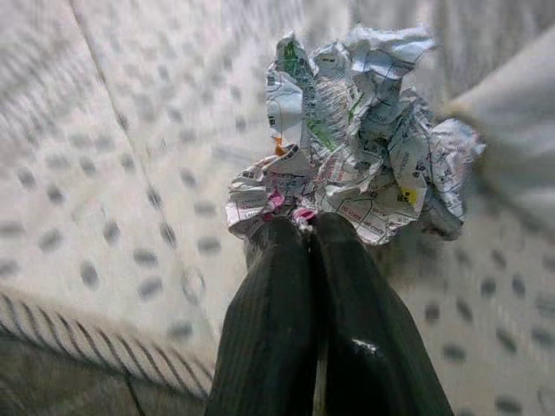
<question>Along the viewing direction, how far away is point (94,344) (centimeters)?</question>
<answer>Point (94,344) sits about 11.1 cm away.</answer>
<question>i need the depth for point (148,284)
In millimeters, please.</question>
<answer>It's about 121 mm away.</answer>
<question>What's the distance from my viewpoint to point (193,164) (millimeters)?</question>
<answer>The camera is 151 mm from point (193,164).</answer>
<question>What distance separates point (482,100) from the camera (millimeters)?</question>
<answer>Looks like 133 mm.</answer>
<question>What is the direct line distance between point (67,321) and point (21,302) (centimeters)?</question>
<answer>Best guess: 1.6 cm.</answer>
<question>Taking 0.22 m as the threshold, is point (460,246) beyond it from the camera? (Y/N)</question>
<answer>N</answer>
